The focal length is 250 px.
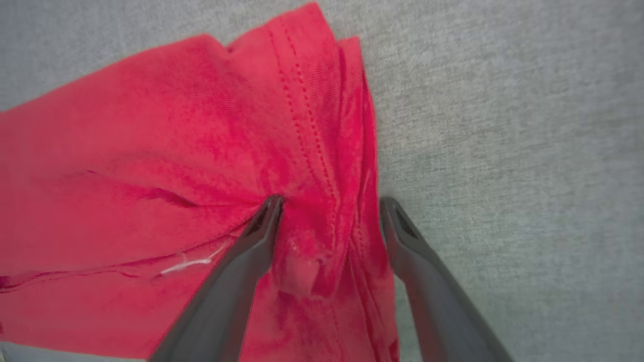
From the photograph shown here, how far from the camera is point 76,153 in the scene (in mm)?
107

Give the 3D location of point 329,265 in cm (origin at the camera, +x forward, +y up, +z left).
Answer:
(9.6, -3.3, -0.3)

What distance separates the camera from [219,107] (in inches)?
3.74

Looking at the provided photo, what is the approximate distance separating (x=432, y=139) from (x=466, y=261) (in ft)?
0.159

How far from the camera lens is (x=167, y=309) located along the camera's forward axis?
0.119 metres

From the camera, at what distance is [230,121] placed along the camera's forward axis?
0.096 m

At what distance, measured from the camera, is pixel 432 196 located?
91 millimetres

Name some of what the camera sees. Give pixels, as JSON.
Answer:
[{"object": "loose white thread", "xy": [188, 263]}]

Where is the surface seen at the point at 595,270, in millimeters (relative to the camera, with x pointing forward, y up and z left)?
(83, -32, -98)

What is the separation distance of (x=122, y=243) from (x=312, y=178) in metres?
0.103

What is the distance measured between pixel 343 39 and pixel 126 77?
3.48 inches

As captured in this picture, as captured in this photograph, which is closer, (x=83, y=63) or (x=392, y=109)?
(x=392, y=109)

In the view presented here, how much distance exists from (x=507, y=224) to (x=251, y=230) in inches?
3.56

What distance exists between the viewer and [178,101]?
0.318 feet

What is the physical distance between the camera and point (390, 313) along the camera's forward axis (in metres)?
0.102

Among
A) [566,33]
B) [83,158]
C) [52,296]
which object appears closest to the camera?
[566,33]

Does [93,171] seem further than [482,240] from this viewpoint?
Yes

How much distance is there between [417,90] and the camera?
0.085 metres
